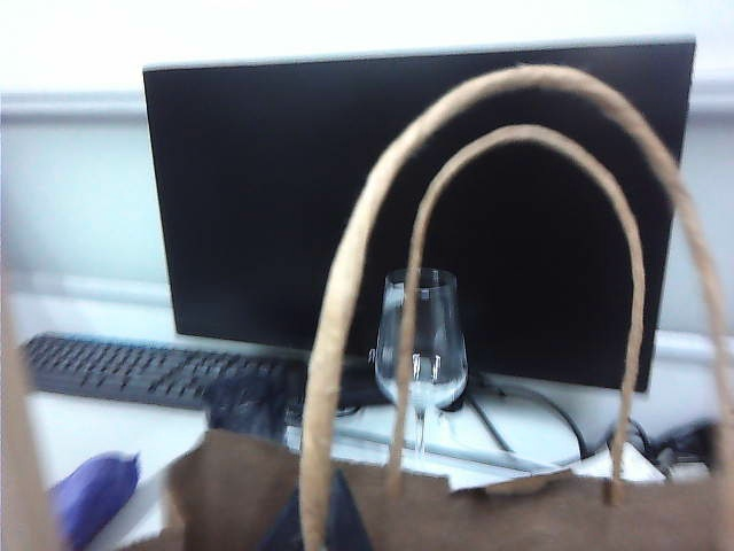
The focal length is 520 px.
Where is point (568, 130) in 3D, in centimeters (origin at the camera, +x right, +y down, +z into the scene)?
(17.7, -13.1, 47.7)

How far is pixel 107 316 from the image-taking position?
852 mm

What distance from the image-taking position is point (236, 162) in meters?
0.589

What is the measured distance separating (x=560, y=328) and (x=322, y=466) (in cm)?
49.8

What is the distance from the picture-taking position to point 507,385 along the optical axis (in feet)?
2.189

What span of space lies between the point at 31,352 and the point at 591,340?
79.4cm

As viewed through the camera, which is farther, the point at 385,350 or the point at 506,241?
the point at 506,241

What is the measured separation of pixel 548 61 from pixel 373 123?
174mm

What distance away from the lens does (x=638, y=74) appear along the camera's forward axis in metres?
0.448

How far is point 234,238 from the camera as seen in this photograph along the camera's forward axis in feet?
2.028

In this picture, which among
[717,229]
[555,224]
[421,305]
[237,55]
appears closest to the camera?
[421,305]

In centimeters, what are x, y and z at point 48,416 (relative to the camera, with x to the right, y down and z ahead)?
(-40.8, 17.9, 65.8)

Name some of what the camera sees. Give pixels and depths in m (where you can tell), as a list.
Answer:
- wine glass (421, 344)
- black monitor (413, 207): 0.546 m

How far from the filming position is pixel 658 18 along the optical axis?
551mm

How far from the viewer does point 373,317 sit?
1.967ft

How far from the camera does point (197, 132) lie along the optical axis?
1.943 feet

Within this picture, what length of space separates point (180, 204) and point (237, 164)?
0.310 feet

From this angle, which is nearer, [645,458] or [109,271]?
[645,458]
